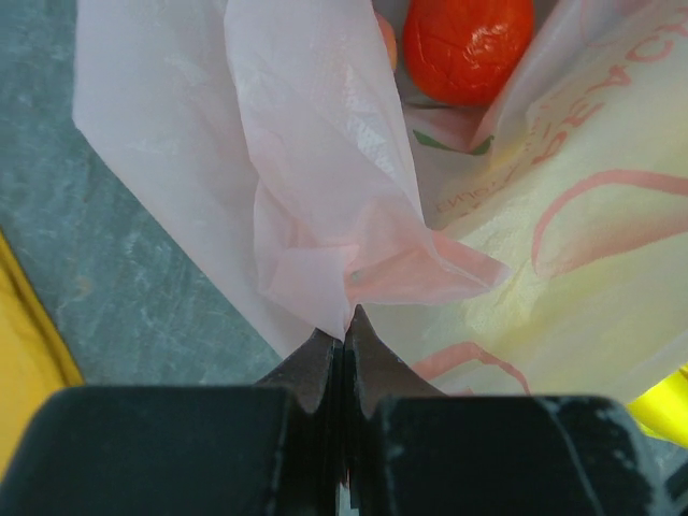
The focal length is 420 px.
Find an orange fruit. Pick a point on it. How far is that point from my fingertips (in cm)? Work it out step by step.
Where the fingertips would meet: at (345, 312), depth: about 14.9 cm
Orange fruit: at (464, 45), depth: about 23.1 cm
Ahead = object depth - fingertip depth = 23.1 - 14.9 = 8.2 cm
Right of the fingertips: about 6.5 cm
Down from the fingertips: about -13.7 cm
Straight-line distance = sqrt(ahead^2 + right^2 + down^2) = sqrt(8.2^2 + 6.5^2 + (-13.7)^2) = 17.2 cm
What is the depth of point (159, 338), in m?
0.335
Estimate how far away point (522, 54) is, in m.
0.229
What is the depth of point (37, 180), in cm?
32.8
